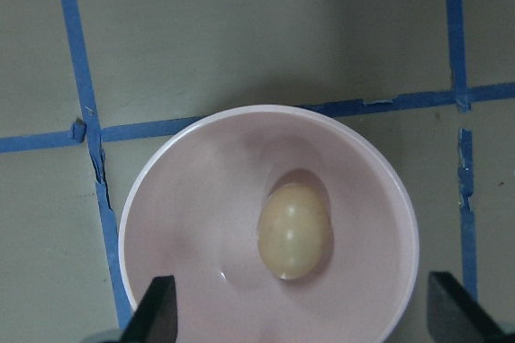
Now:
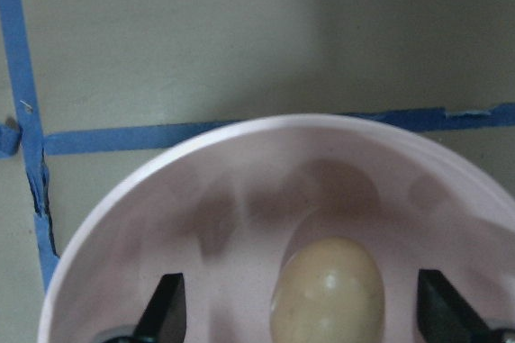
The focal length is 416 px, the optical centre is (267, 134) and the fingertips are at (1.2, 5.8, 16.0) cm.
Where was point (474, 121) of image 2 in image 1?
[383, 107]
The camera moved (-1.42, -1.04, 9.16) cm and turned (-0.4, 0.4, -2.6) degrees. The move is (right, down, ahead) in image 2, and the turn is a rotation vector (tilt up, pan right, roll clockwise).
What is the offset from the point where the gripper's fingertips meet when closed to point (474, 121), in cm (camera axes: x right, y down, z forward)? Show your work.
Match in image 1: (383, 107)
Lens distortion: small
With the camera's turn undone = (383, 107) rotated by (0.4, -0.4, 2.6) degrees = (381, 109)
Shift in x = 381 - 474 = -93 px
Pixels from centre = 381 - 267 = 114 px
Depth = (focal length * move right - pixels from centre * move ahead) / shift = (416 * (-1.42) - 114 * 9.16) / (-93) = (-590.72 - 1044.24) / (-93) = -1634.96 / (-93) = 17.6 cm
Right of the camera = (x - centre x) * depth / focal length = (474 - 267) * 17.6 / 416 = 8.8 cm
Down from the camera = (y - centre y) * depth / focal length = (121 - 134) * 17.6 / 416 = -0.6 cm
Offset = (right, down, depth) - fingertips = (8.8, -0.6, 17.6) - (1.2, 5.8, 16.0) = (7.6, -6.4, 1.6) cm
If I closed now, would that point be between the fingertips? no
